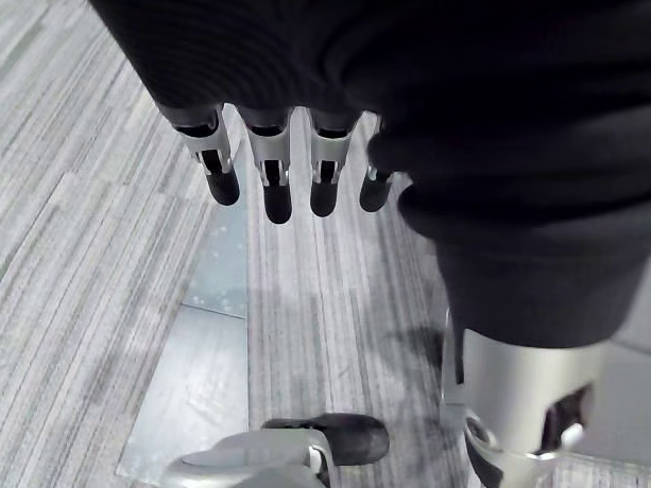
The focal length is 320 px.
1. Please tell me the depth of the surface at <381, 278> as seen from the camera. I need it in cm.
Somewhere near 59.9 centimetres.
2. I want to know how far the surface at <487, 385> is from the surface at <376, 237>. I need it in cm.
About 55.6 centimetres.
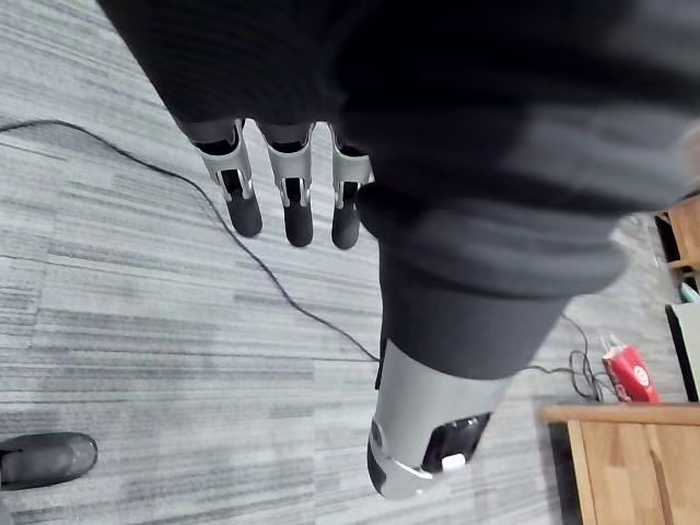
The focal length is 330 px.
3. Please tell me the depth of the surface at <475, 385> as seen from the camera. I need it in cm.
Somewhere near 6.6 centimetres.
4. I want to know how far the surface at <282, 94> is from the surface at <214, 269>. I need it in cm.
About 62.6 centimetres.
